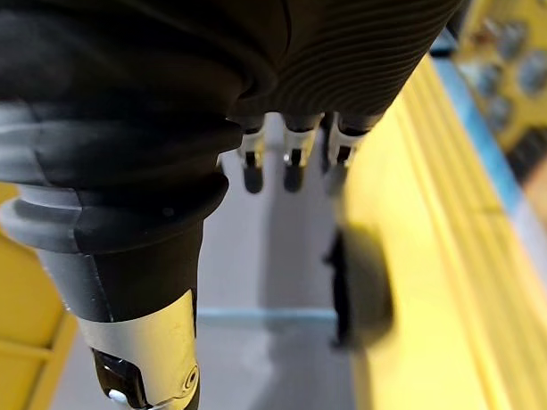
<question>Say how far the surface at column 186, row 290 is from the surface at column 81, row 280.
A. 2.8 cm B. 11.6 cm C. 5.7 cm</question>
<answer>A.</answer>
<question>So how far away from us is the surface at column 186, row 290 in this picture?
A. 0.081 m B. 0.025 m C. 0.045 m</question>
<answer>A.</answer>
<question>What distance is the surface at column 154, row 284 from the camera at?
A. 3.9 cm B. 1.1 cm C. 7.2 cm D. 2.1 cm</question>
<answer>C.</answer>
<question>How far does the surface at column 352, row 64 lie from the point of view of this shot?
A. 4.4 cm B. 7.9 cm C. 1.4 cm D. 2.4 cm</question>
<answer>B.</answer>
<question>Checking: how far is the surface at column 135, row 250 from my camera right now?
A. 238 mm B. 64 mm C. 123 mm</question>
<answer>B.</answer>
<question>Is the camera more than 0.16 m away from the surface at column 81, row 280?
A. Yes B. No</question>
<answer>B.</answer>
